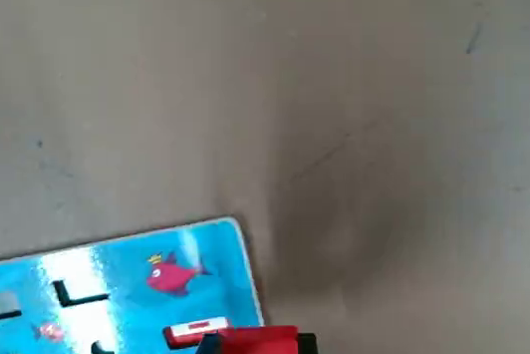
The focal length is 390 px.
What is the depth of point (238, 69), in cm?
16.3
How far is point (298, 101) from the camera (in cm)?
16.6
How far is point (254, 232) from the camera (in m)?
0.180
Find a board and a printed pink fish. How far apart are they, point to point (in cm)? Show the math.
Board: pixel (68, 323), depth: about 18.8 cm
Printed pink fish: pixel (48, 330), depth: about 18.9 cm
Offset in the image plane: about 1.1 cm
Depth offset = 18.9 - 18.8 = 0.1 cm
Straight-line distance = sqrt(offset in the image plane^2 + depth offset^2) = sqrt(1.1^2 + 0.1^2) = 1.1 cm
